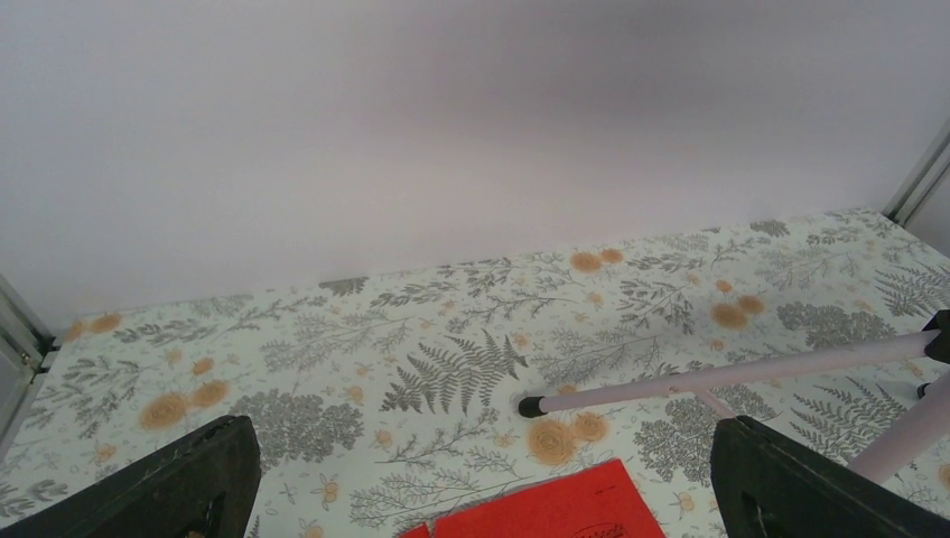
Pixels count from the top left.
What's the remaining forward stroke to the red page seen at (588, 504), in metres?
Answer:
0.208 metres
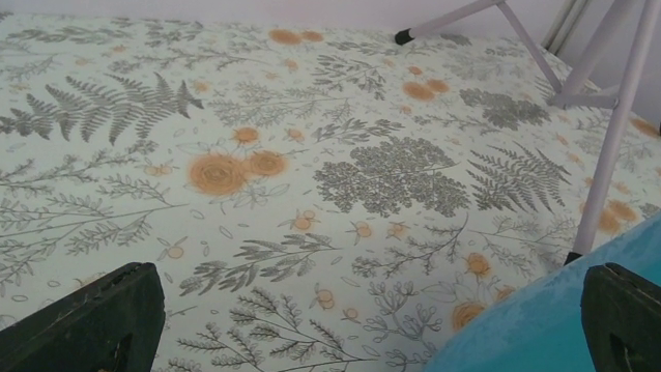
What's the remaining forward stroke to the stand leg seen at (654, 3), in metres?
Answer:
0.330 metres
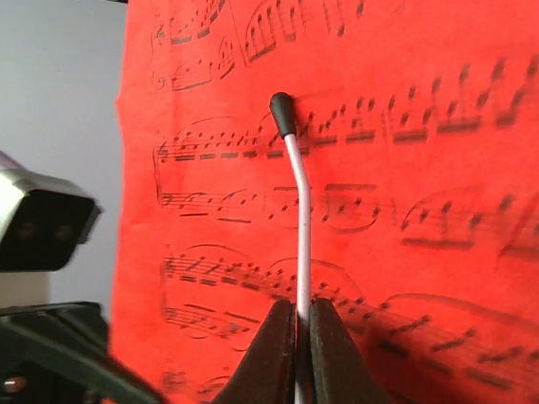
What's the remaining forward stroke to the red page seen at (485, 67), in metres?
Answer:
0.025 metres
